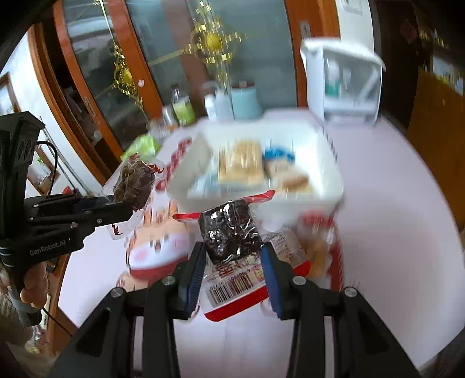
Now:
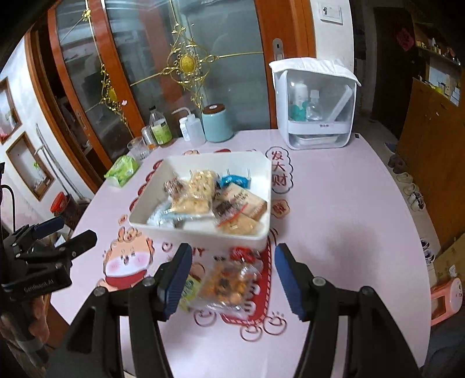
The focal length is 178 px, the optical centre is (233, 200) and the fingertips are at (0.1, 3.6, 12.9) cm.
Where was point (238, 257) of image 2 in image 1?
[313, 223]
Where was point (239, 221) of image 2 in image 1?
[298, 188]
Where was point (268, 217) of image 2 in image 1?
[340, 179]
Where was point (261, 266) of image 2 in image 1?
[334, 234]
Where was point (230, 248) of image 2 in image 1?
[300, 215]
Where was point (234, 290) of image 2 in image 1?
[311, 262]
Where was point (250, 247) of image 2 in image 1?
[322, 212]
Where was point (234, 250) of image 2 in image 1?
[307, 216]
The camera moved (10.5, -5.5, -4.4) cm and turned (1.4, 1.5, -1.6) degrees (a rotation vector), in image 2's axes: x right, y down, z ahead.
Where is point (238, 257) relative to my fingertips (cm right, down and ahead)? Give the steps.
In image 1: (313, 223)
Lens distortion: too large to triangulate
Depth ~ 29.2 cm
Right of the camera ~ 0.9 cm
Down from the camera ~ 9.8 cm
From the fingertips = (right, down, depth) - fingertips = (0.9, 9.8, 29.2) - (0.1, 3.6, 12.9) = (0.8, 6.2, 16.3) cm
Between the fingers? no
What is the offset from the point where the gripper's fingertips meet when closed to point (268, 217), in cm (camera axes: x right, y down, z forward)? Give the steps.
In image 1: (340, 179)
Lens distortion: too large to triangulate
Depth ~ 30.0 cm
Right of the camera ~ 6.1 cm
Down from the camera ~ 2.9 cm
From the fingertips = (right, down, depth) - fingertips = (6.1, 2.9, 30.0) - (0.1, 3.6, 12.9) = (6.0, -0.7, 17.1) cm
Between the fingers? no
